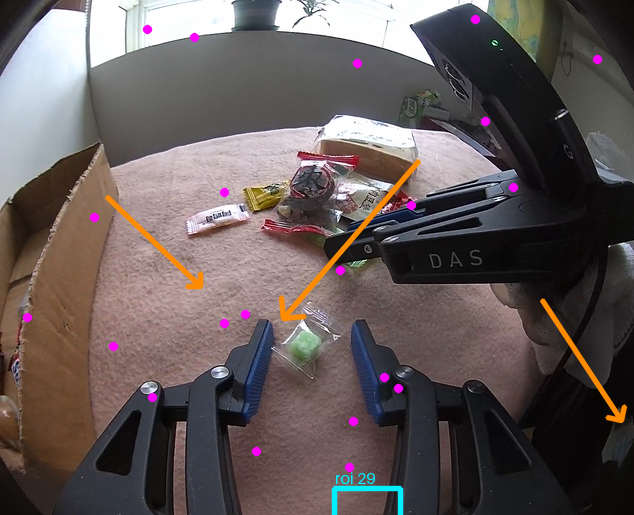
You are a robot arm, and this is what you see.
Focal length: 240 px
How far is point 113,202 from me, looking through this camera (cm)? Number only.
16.8
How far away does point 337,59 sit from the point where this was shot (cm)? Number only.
58.9
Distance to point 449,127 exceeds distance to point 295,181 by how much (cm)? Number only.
56.7
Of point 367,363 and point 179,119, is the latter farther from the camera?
yes
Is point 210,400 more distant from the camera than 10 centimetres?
no
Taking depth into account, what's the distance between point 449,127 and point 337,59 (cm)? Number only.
50.0
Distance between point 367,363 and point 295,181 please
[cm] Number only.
13.8
